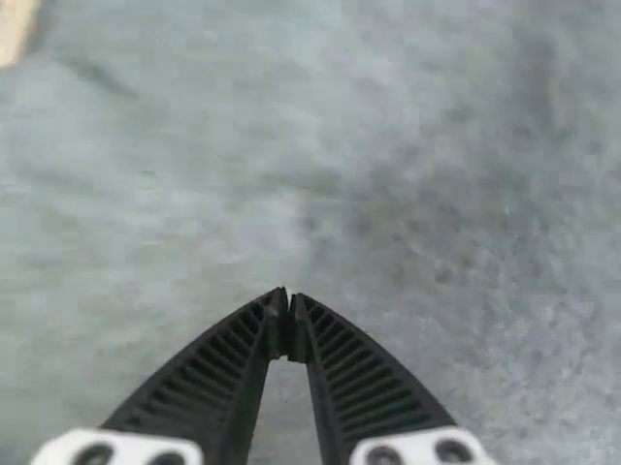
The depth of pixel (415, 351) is 17.0 cm.
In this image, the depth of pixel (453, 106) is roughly 15.4 cm.
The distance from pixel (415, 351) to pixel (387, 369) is 7.9 cm.
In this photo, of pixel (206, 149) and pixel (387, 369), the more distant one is pixel (206, 149).
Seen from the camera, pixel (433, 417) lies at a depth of 8.3 cm.
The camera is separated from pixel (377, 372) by 9.5 cm.
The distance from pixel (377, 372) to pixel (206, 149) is 9.4 cm.
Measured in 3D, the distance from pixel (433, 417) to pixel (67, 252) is 13.0 cm.
